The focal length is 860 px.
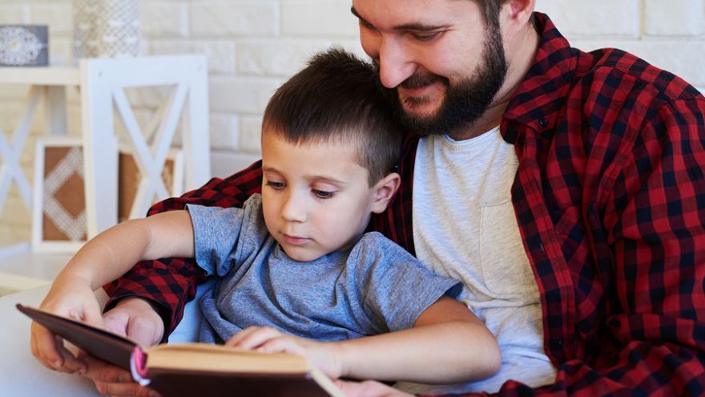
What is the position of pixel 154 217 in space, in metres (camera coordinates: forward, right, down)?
(1.35, -0.31, 0.03)

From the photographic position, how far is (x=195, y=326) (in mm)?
1393

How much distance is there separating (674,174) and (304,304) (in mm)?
540

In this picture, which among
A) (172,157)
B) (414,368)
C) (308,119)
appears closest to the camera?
(414,368)

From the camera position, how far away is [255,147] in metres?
2.31

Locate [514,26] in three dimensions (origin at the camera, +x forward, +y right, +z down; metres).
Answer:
(1.30, 0.25, -0.26)

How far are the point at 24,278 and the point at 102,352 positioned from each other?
124 cm

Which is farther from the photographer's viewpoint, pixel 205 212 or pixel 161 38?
pixel 161 38

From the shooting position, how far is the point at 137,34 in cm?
213

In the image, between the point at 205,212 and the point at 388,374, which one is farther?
the point at 205,212

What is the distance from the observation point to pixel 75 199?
7.87ft

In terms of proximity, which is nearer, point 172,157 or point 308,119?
point 308,119

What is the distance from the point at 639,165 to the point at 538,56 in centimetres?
27

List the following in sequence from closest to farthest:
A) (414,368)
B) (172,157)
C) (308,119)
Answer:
(414,368)
(308,119)
(172,157)

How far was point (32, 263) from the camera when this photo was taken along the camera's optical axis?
89.7 inches

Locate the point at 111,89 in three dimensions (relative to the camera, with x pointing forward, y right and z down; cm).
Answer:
(203, -57, -26)

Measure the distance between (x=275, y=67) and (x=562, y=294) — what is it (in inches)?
50.1

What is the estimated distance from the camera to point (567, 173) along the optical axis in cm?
118

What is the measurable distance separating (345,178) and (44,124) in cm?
144

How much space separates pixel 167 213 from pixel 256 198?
145 mm

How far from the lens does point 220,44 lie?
2.31 m

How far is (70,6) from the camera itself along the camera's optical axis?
2562 millimetres

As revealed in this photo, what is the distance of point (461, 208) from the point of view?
4.26ft
